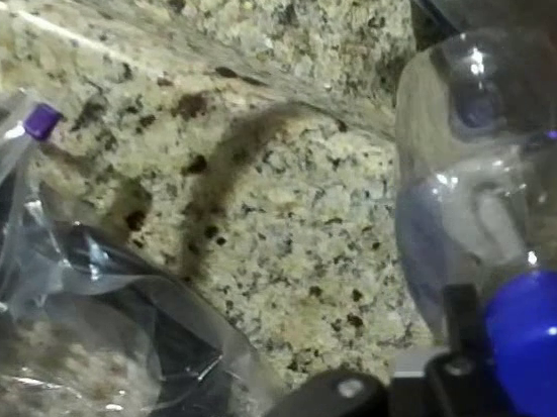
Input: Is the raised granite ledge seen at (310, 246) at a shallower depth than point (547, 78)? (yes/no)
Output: no
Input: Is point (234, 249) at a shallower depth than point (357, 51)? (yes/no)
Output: yes
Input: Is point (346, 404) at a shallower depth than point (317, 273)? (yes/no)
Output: yes
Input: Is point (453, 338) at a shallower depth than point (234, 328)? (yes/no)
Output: yes
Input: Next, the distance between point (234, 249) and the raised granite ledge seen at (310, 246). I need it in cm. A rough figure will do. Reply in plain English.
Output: My estimate is 3 centimetres.
